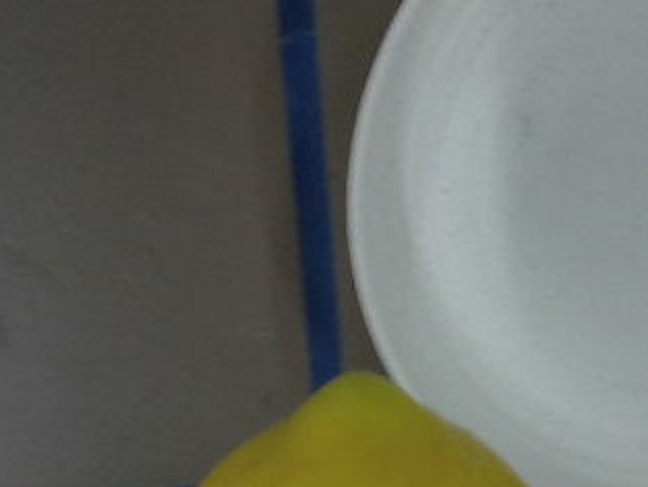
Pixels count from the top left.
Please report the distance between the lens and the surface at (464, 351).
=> 27.8 centimeters
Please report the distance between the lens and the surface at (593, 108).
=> 26.7 centimeters
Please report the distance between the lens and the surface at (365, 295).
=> 25.1 centimeters
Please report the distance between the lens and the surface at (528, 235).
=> 27.5 centimeters
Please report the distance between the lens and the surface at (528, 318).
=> 28.0 centimeters
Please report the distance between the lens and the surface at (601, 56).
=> 26.4 centimeters
